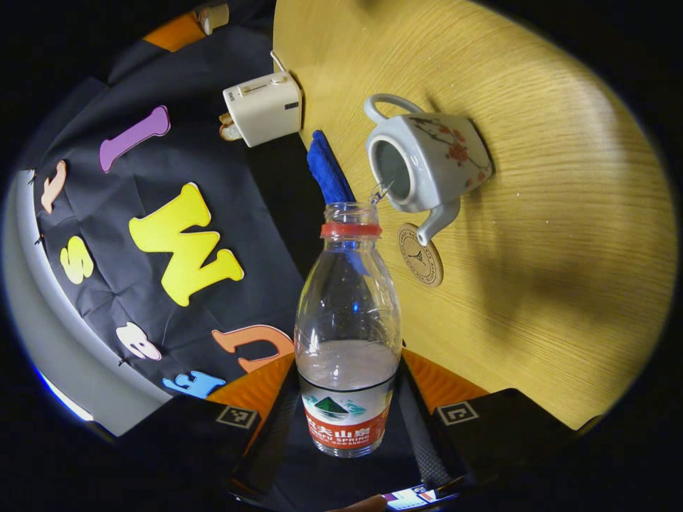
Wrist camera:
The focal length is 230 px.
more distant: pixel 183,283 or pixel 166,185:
Pixel 183,283
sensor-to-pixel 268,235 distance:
64.7 cm
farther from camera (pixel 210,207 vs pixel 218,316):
Pixel 218,316
